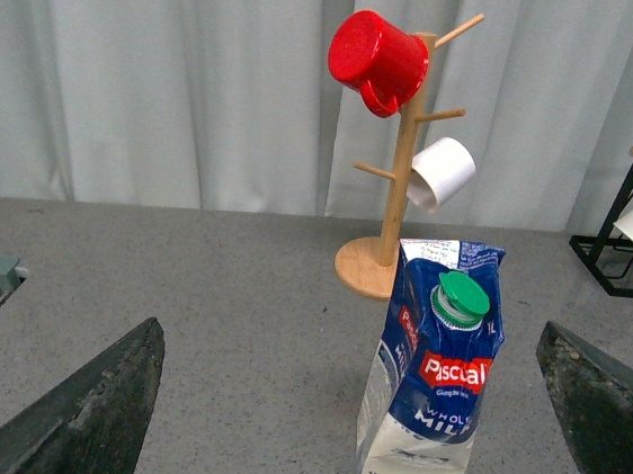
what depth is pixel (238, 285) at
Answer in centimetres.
54.8
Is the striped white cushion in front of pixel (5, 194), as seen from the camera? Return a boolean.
not in the image
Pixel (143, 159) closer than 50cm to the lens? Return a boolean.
false
